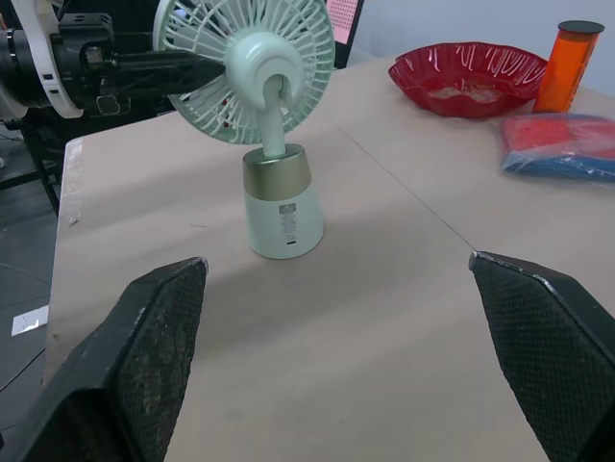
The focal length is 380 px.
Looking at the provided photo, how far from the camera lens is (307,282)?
0.344 m

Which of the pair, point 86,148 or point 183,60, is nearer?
point 183,60

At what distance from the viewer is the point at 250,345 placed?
0.301 meters

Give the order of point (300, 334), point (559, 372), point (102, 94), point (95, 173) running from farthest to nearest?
1. point (95, 173)
2. point (300, 334)
3. point (102, 94)
4. point (559, 372)

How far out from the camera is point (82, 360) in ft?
0.190

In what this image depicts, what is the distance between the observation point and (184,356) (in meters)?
0.082

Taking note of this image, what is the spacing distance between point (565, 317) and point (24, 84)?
1.030 ft

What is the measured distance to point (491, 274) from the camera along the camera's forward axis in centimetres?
8.9

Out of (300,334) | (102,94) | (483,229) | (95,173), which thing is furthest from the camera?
(95,173)

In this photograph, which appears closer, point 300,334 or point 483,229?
point 300,334

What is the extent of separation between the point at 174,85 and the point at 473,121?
42.5 cm

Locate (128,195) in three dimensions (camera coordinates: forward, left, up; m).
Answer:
(0.477, 0.227, 0.048)

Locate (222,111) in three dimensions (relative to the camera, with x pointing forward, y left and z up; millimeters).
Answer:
(302, 69, 97)

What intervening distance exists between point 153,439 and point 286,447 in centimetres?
20.4

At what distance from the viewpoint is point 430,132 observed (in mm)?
522

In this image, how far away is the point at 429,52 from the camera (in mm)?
632

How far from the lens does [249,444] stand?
0.247 metres

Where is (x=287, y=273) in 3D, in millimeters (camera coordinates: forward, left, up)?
(354, 19, -37)

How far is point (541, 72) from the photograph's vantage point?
55.1 cm

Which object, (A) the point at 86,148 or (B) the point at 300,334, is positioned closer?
(B) the point at 300,334

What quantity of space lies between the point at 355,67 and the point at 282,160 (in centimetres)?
48.2

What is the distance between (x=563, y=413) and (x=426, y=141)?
0.478 m

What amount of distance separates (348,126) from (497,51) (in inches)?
11.43
